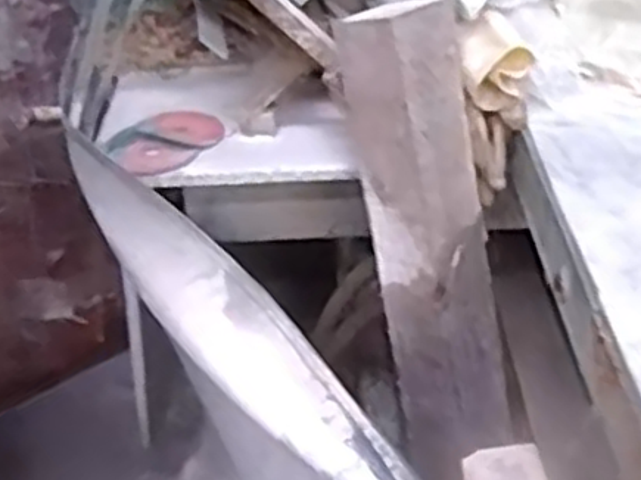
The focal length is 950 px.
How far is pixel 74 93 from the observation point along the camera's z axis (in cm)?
93.9

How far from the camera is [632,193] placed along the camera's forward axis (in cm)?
78.6

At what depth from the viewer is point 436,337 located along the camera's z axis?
920mm

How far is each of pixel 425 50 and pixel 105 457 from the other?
3.445 ft

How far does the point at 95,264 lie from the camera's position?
1595mm

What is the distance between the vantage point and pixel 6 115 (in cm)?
131.4

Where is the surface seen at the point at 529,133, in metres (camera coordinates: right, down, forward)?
(0.195, -0.100, 0.877)

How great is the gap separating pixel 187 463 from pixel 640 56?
3.166 ft

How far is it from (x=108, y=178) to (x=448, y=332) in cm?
36.3

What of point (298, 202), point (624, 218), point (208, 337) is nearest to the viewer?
point (624, 218)

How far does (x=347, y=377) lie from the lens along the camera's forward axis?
1426 millimetres

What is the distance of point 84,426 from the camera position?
1.635m

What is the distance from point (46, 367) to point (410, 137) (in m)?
1.041

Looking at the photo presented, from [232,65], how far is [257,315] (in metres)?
0.405

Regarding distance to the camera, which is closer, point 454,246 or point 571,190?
point 571,190

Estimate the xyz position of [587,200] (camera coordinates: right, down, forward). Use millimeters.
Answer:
(220, -32, 778)

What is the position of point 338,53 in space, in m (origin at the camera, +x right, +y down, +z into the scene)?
(0.017, -0.175, 0.885)

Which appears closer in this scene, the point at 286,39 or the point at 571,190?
the point at 571,190

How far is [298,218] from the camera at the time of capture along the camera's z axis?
43.50 inches

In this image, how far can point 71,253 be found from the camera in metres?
1.543

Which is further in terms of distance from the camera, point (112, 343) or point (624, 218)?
point (112, 343)

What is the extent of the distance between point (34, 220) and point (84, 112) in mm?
554

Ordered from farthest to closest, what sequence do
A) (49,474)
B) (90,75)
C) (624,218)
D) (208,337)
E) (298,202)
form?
(49,474), (298,202), (90,75), (208,337), (624,218)
